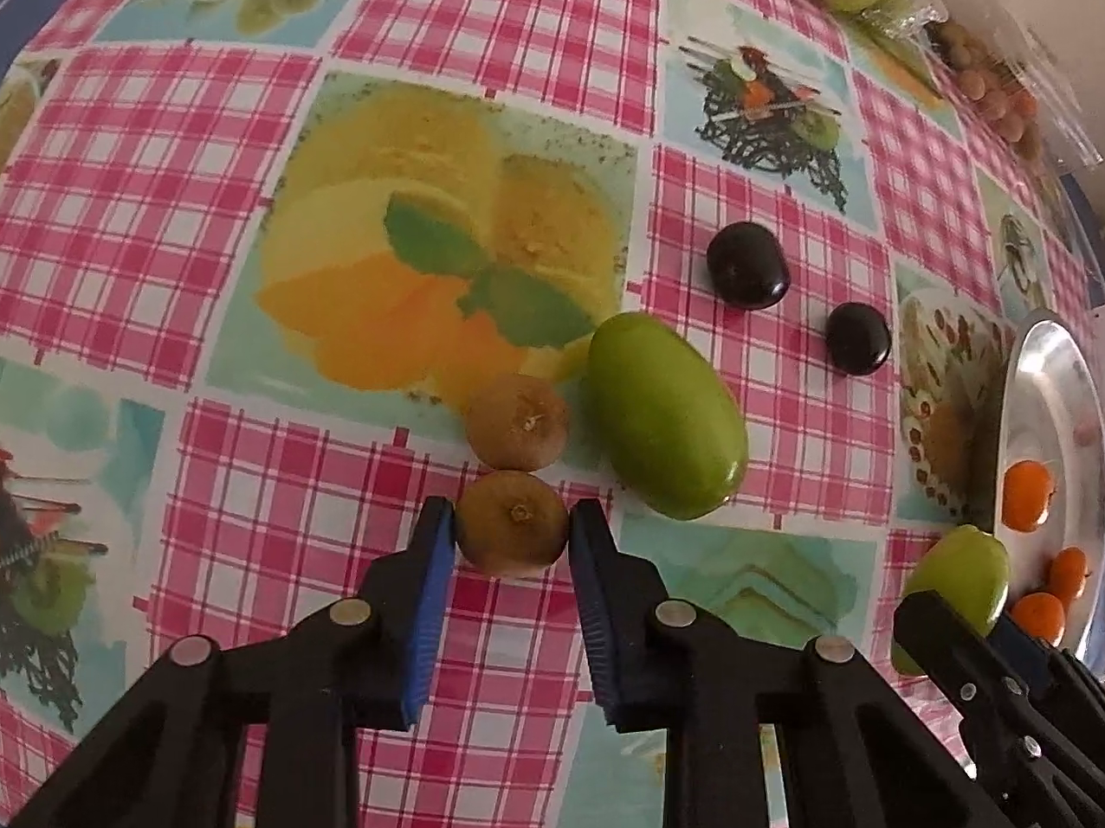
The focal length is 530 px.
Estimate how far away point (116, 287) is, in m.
0.129
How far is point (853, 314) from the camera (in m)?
0.157
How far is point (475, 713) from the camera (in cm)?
12.3
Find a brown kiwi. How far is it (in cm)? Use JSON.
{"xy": [513, 518], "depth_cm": 11.5}
